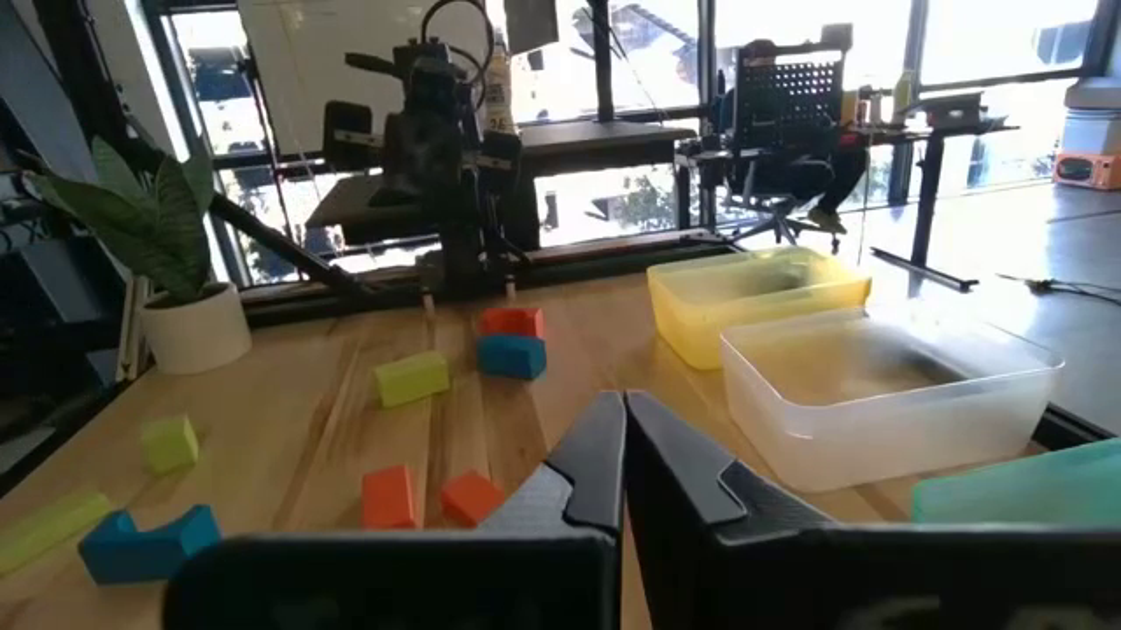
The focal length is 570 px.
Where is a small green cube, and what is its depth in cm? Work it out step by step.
Position in the image: (169, 438)
Opposite edges: (165, 420), (175, 468)
Span in pixels = √((175 − 165)² + (468 − 420)²) = 49 px
True span ≈ 3.8 cm
Distance from the camera = focal length × true span / span in pixels = 570 × 3.8 / 49 = 44.2 cm
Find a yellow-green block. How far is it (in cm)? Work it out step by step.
Position in the image: (410, 378)
Opposite edges: (377, 389), (447, 368)
Span in pixels = √((447 − 377)² + (389 − 368)²) = 73 px
True span ≈ 6.3 cm
Distance from the camera = focal length × true span / span in pixels = 570 × 6.3 / 73 = 49.2 cm
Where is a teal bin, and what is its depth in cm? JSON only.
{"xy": [1053, 489], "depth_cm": 27.1}
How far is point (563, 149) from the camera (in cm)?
109.7
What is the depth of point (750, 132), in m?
2.489
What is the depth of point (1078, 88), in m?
3.670
